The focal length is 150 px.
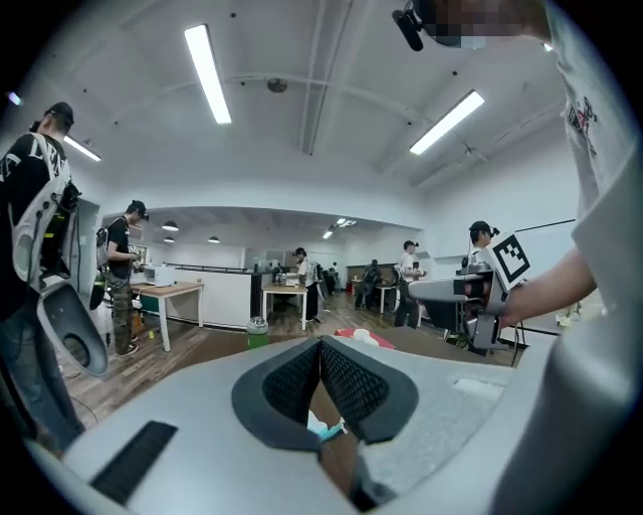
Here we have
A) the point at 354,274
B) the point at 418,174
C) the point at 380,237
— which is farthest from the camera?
the point at 354,274

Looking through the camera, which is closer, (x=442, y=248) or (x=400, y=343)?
(x=400, y=343)

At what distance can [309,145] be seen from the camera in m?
2.546

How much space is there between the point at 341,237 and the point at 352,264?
1.163m

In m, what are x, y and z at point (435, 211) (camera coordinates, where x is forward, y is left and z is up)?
(3.004, -2.696, 1.121)

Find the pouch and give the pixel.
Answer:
[324,427]

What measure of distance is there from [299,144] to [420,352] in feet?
11.833

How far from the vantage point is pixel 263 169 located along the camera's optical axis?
8.609 feet

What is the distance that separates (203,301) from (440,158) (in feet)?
17.414

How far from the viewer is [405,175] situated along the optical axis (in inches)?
122.98

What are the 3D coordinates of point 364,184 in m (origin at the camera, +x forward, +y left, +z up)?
(3.027, -0.931, 1.616)

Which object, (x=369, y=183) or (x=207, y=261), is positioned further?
(x=207, y=261)

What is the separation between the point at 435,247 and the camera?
3.020 metres

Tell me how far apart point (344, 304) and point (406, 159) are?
175.96 inches

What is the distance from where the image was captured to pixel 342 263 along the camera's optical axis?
243.28 inches

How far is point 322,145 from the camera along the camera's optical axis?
8.372 feet

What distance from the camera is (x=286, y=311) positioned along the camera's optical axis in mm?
3862

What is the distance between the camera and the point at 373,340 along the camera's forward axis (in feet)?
1.954
